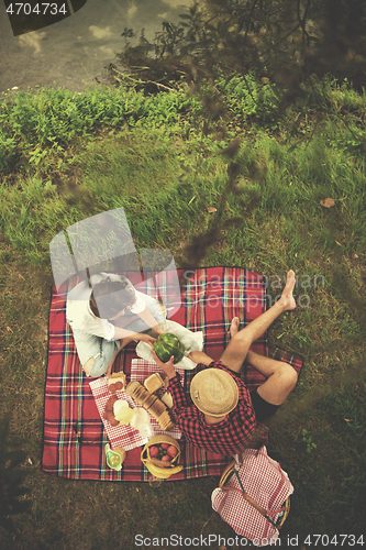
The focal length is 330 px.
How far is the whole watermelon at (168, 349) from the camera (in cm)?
315.2
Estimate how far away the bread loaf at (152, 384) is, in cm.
323.4
